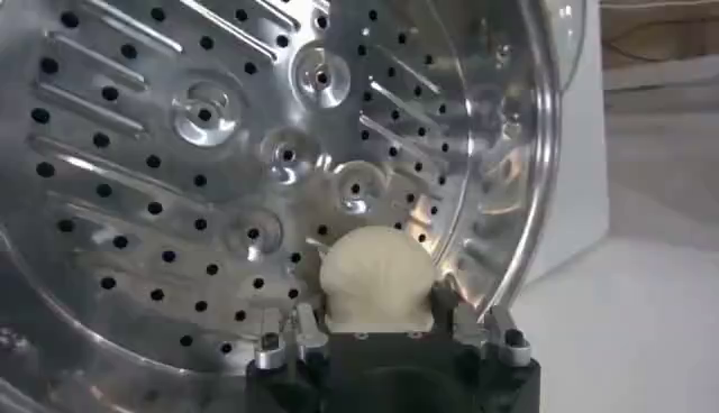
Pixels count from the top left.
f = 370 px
What's the depth to the perforated tray @ x=203, y=168?
(A) 96 mm
(B) 208 mm
B
Need depth of the surface at x=255, y=336 from the camera.
(A) 169 mm
(B) 237 mm
(C) 334 mm
B
What is the depth value of the surface at x=540, y=60?
(A) 215 mm
(B) 337 mm
A
Where along the depth axis is the surface at x=290, y=48, counting from the camera?
(A) 101 mm
(B) 215 mm
B
which is deeper the surface at x=133, y=285 or the surface at x=84, y=54
(A) the surface at x=133, y=285
(B) the surface at x=84, y=54
A
